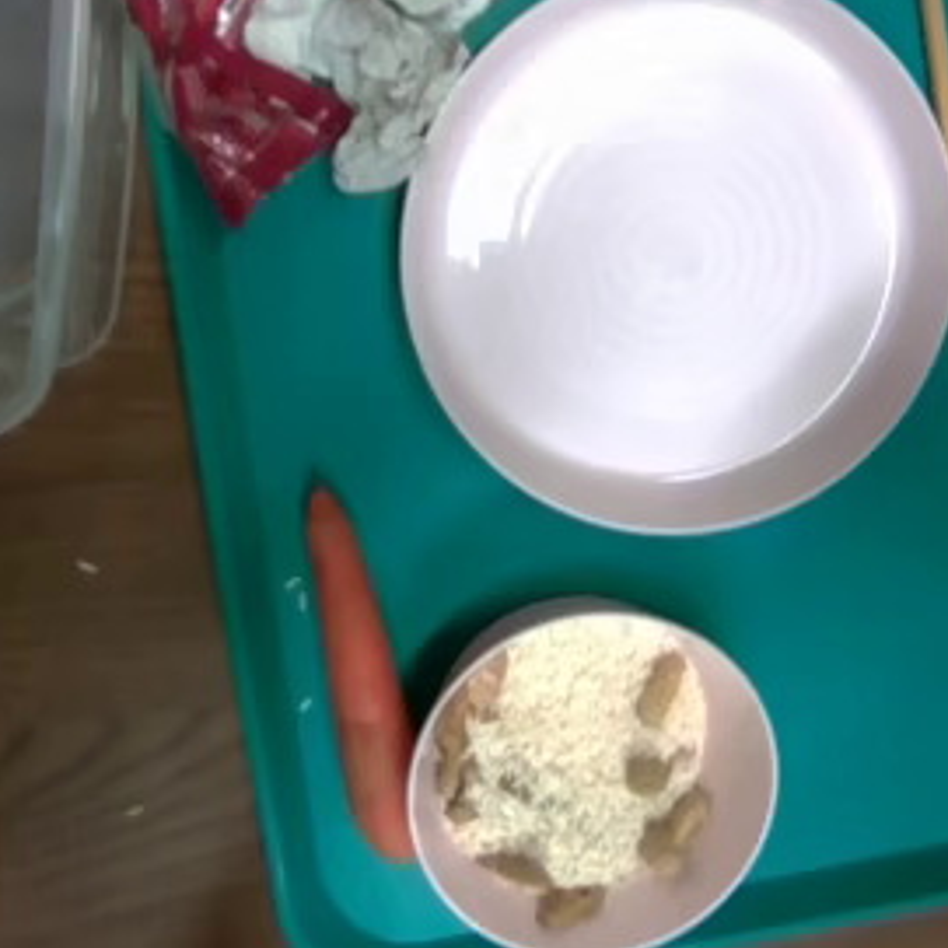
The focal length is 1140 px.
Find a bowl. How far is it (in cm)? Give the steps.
Location: (732, 764)
Endpoints: (414, 776), (778, 776)
Size in pixels = 778 - 414 = 364 px
Real size: about 11.9 cm
Depth = focal length * real size / size in pixels = 1140 * 11.9 / 364 = 37.3 cm
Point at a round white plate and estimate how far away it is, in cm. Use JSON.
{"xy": [683, 222], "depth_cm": 38.5}
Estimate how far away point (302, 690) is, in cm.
39.4
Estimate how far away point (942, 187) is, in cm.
37.8
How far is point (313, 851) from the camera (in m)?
0.402
